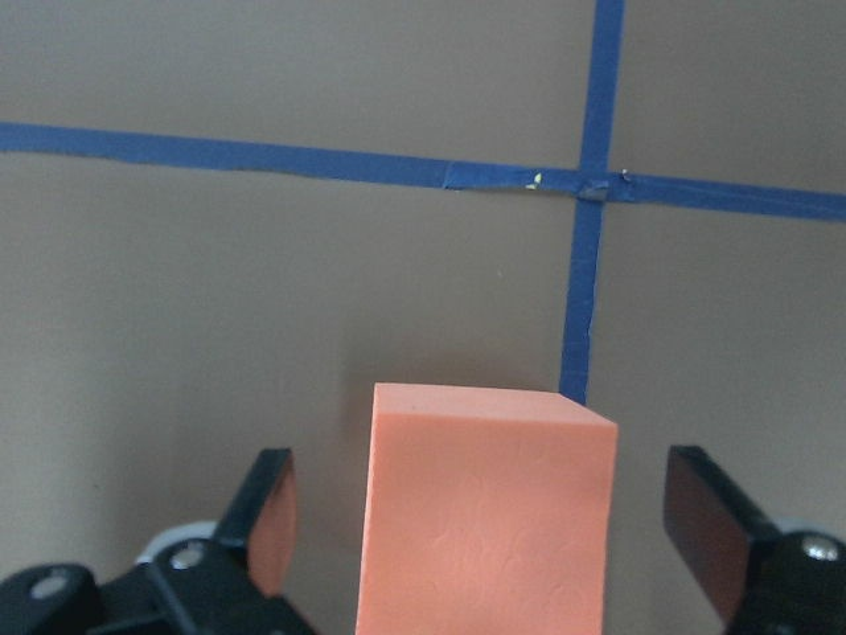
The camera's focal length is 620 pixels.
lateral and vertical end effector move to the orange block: right by 0.1 inches and down by 0.0 inches
